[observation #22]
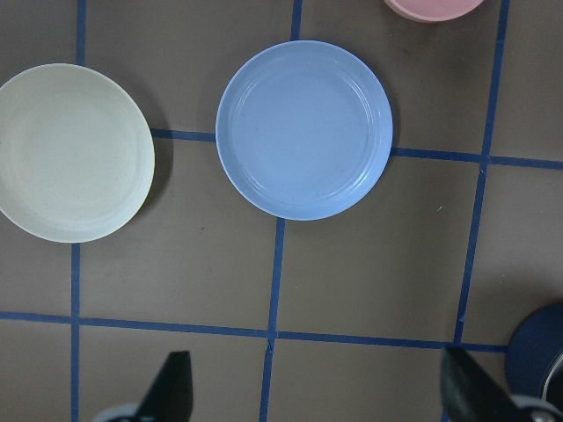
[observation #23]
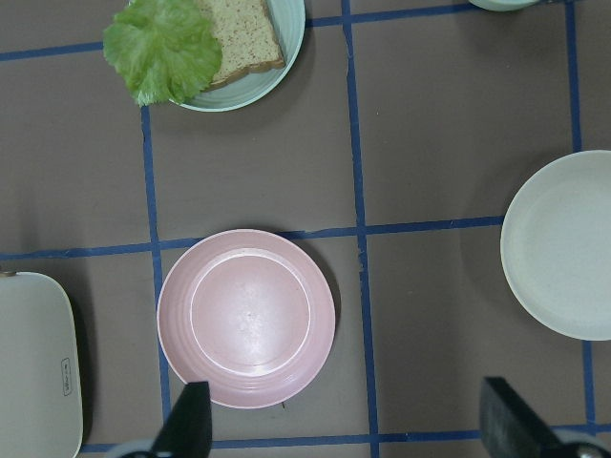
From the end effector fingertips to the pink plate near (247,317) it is 37.0 cm.
